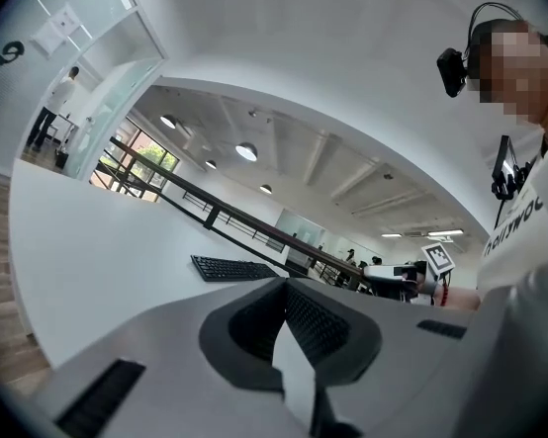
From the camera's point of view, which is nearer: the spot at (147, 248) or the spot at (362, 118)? the spot at (147, 248)
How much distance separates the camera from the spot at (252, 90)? approx. 1.321 m
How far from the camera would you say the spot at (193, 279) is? approx. 0.393 m
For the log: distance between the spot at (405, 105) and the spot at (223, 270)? approx. 2.489 m
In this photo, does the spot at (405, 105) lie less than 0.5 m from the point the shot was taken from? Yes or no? no
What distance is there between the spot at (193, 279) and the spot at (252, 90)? approx. 1.835 m
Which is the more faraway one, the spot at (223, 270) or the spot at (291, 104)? the spot at (291, 104)
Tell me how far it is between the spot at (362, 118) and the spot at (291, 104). approx. 0.771 m
